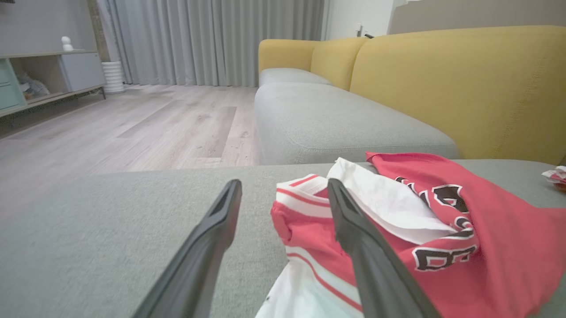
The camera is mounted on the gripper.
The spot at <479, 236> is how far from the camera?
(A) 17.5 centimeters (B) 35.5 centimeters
A
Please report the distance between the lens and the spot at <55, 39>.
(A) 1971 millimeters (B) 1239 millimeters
A
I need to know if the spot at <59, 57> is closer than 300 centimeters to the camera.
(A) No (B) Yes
B
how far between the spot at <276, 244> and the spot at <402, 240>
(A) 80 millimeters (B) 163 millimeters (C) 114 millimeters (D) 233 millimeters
C
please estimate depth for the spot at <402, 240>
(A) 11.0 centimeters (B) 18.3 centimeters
B
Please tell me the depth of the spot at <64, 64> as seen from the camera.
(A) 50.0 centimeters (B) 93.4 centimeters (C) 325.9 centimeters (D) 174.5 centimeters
D
